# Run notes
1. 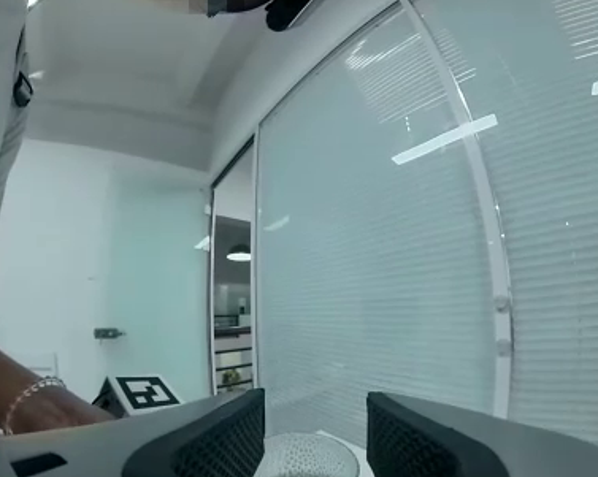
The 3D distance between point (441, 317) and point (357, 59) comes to 1040 millimeters.
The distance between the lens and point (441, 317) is 525 millimeters.
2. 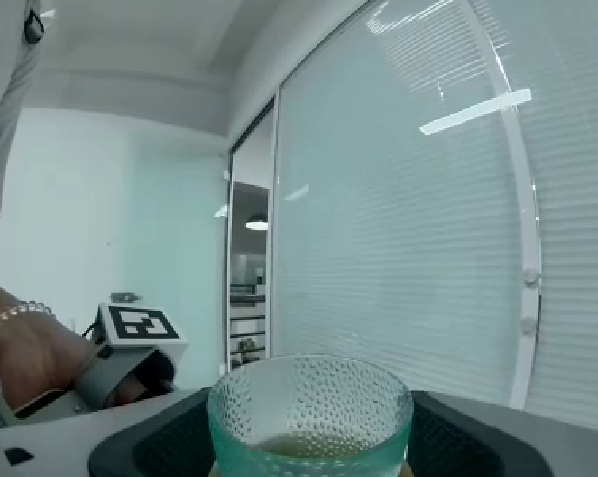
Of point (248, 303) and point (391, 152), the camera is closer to point (391, 152).
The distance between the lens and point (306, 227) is 1029 millimeters.
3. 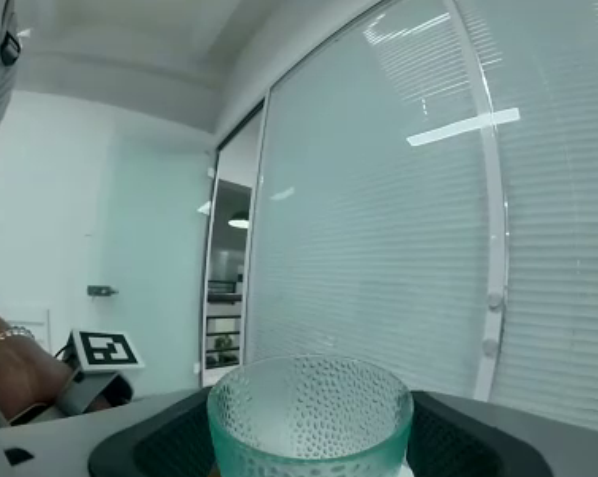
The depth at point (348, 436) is 86 millimeters.
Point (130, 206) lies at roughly 1653 millimeters from the camera.
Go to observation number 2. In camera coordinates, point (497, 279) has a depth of 429 millimeters.
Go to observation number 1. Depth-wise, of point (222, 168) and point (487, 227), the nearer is point (487, 227).
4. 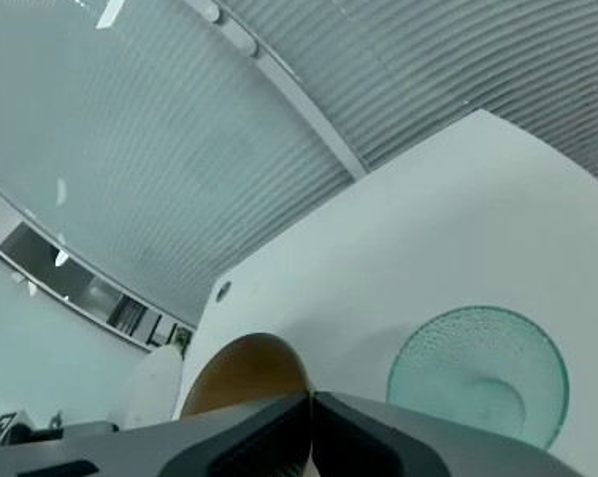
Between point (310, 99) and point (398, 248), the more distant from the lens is point (310, 99).
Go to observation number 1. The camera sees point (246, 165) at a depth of 1815 millimeters.
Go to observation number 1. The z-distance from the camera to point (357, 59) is 895 millimeters.
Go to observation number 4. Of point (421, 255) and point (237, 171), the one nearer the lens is point (421, 255).
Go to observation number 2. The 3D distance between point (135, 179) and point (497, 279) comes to 2215 millimeters.
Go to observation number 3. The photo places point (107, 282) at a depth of 1493 millimeters.
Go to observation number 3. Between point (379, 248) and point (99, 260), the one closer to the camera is point (379, 248).
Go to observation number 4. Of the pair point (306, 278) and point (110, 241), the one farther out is point (110, 241).
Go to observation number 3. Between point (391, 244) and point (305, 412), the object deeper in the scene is point (391, 244).
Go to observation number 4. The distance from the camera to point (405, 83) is 420 millimeters.
